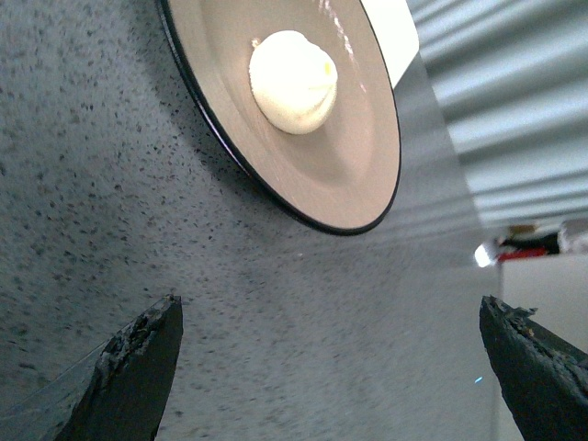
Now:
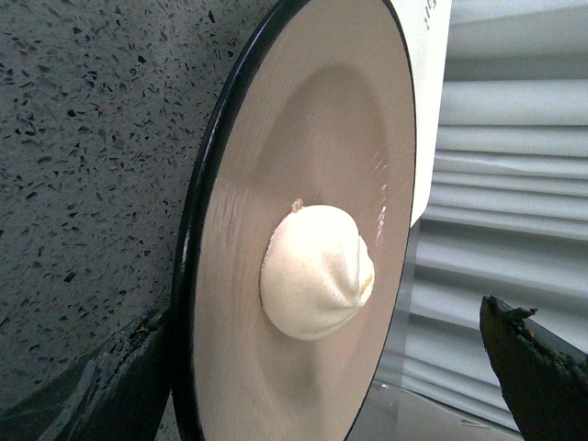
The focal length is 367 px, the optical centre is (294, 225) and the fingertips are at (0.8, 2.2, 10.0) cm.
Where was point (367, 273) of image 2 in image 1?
[325, 60]
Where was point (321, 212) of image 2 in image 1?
[274, 36]
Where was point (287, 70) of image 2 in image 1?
out of view
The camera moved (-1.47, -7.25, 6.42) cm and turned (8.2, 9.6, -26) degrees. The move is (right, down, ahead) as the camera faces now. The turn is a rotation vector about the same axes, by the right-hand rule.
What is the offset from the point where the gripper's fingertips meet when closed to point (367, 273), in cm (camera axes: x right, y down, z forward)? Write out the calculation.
In image 1: (325, 60)
Lens distortion: small
With the camera's turn undone = (325, 60) rotated by (-8.2, -9.6, 26) degrees = (319, 135)
Parallax in y = 135 - 273 = -138 px
Pixels from centre = 135 - 225 = -90 px
Depth = (focal length * move down - pixels from centre * move ahead) / parallax = (367 * (-7.25) - (-90) * 6.42) / (-138) = (-2660.75 - (-577.8)) / (-138) = -2082.95 / (-138) = 15.1 cm
Right of the camera = (x - centre x) * depth / focal length = (367 - 294) * 15.1 / 367 = 3.0 cm
Down from the camera = (y - centre y) * depth / focal length = (273 - 225) * 15.1 / 367 = 2.0 cm
From the fingertips = (right, down, depth) - fingertips = (3.0, 2.0, 15.1) - (0.8, 2.2, 10.0) = (2.2, -0.2, 5.1) cm
Between the fingers? no
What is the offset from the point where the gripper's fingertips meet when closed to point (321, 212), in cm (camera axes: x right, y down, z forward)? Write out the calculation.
In image 1: (274, 36)
Lens distortion: small
With the camera's turn undone = (274, 36) rotated by (-8.2, -9.6, 26) degrees = (286, 92)
Parallax in y = 92 - 212 = -120 px
Pixels from centre = 92 - 225 = -133 px
Depth = (focal length * move down - pixels from centre * move ahead) / parallax = (367 * (-7.25) - (-133) * 6.42) / (-120) = (-2660.75 - (-853.86)) / (-120) = -1806.89 / (-120) = 15.1 cm
Right of the camera = (x - centre x) * depth / focal length = (321 - 294) * 15.1 / 367 = 1.1 cm
Down from the camera = (y - centre y) * depth / focal length = (212 - 225) * 15.1 / 367 = -0.5 cm
From the fingertips = (right, down, depth) - fingertips = (1.1, -0.5, 15.1) - (0.8, 2.2, 10.0) = (0.3, -2.7, 5.1) cm
Between the fingers? no
